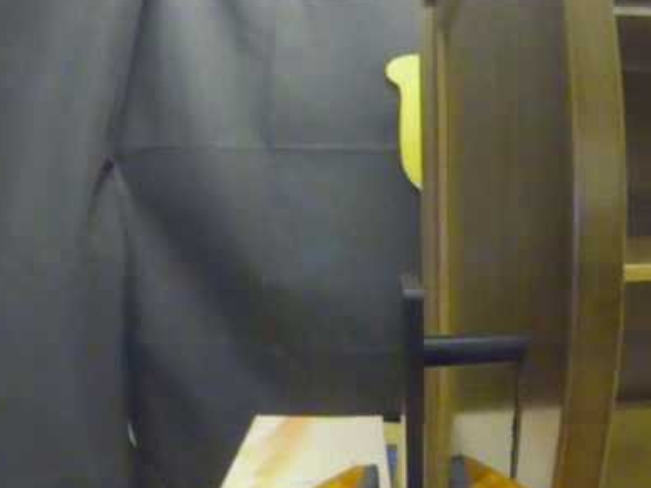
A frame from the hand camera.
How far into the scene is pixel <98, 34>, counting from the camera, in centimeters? Approx. 86.8cm.
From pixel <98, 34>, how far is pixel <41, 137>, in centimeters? Approx. 26.1cm.
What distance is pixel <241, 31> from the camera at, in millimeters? Approx. 994mm.
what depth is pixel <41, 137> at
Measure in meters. Approx. 0.773m.
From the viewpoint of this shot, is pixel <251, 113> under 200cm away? Yes.
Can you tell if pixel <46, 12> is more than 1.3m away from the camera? No.
